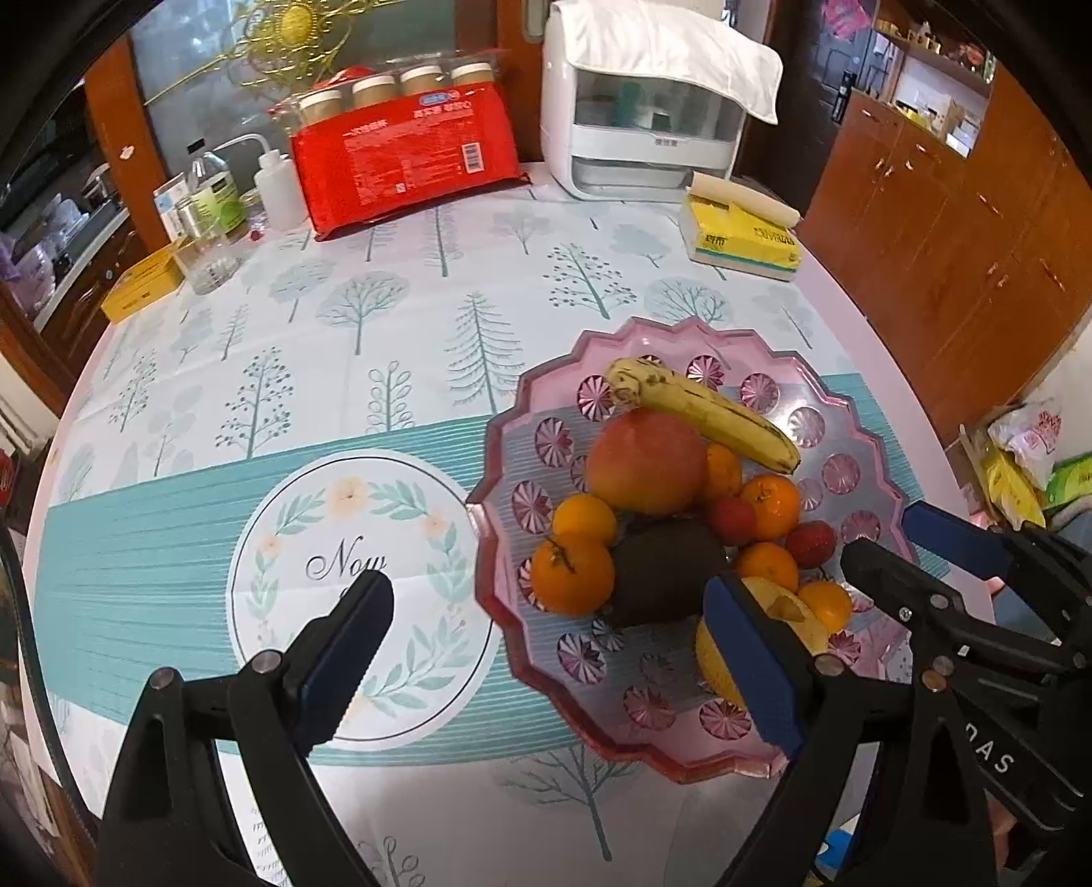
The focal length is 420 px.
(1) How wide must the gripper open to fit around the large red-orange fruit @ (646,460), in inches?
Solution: 2.6 in.
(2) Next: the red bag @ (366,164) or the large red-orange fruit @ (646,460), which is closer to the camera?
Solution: The large red-orange fruit.
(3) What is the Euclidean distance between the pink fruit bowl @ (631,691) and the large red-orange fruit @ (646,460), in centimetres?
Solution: 11.7 cm.
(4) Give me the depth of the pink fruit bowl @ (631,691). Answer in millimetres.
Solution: 180 mm.
